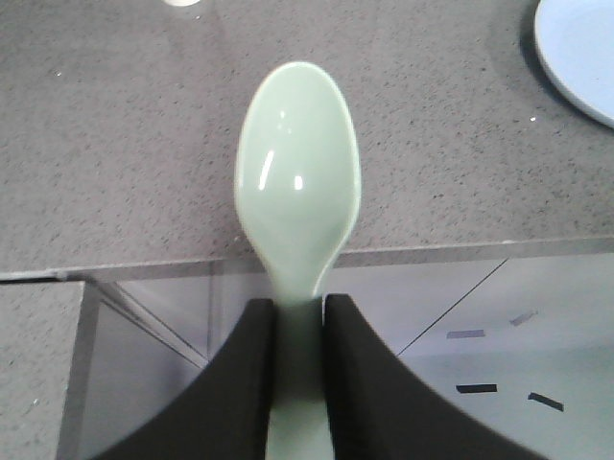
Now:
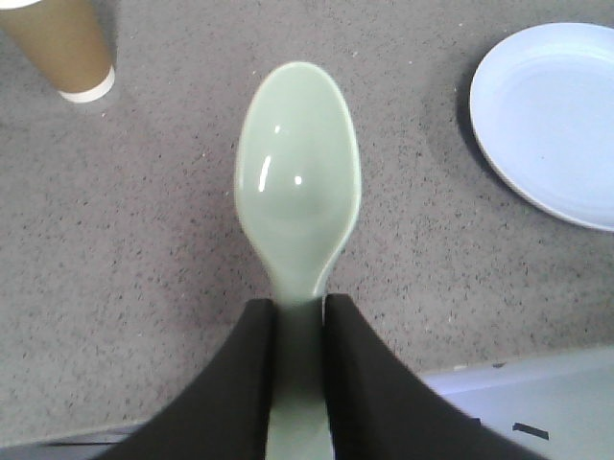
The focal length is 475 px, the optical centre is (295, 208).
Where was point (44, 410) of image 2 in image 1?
[145, 242]
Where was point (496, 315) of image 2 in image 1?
[544, 204]
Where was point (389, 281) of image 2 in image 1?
[449, 169]
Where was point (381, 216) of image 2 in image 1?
[444, 116]
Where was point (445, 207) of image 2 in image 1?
[504, 114]
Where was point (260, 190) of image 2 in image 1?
moved
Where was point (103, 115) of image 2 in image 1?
[198, 18]
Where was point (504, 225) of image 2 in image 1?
[557, 132]
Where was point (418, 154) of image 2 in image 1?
[482, 69]
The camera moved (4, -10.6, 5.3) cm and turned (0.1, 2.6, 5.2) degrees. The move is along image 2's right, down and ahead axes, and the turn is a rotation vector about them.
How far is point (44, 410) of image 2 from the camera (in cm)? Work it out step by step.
In image 1: (145, 242)
Lens distortion: small
Corrected for the turn = (145, 242) rotated by (-0.1, -2.6, -5.2) degrees = (125, 258)
Shift in y = 258 - 410 = -152 px
Pixels from centre = 258 - 208 = 50 px
Depth = (focal length * move down - pixels from centre * move ahead) / shift = (475 * (-10.6) - 50 * 5.3) / (-152) = (-5035 - 265) / (-152) = -5300 / (-152) = 34.9 cm
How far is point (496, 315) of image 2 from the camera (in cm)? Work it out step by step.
In image 1: (544, 204)
Lens distortion: small
Corrected for the turn = (544, 204) rotated by (-0.1, -2.6, -5.2) degrees = (516, 184)
Shift in y = 184 - 315 = -131 px
Pixels from centre = 184 - 208 = -24 px
Depth = (focal length * move down - pixels from centre * move ahead) / shift = (475 * (-10.6) - (-24) * 5.3) / (-131) = (-5035 - (-127.2)) / (-131) = -4907.8 / (-131) = 37.5 cm
